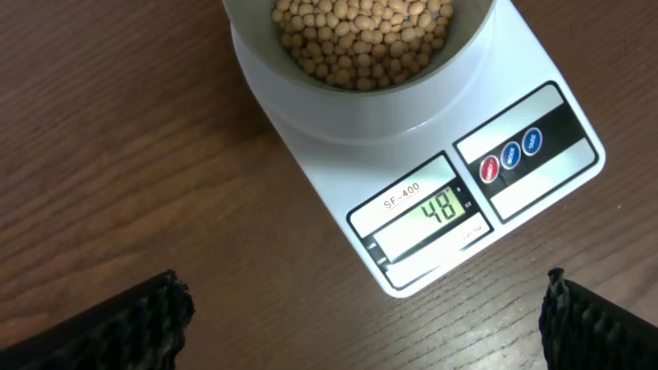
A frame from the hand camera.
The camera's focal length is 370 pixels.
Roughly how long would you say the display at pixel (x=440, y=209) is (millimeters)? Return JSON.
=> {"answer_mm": 51}
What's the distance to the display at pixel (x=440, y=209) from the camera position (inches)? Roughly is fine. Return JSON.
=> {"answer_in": 8}
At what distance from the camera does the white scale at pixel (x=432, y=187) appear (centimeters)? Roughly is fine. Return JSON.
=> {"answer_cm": 21}
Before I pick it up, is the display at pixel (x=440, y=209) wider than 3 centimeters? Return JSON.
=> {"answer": false}
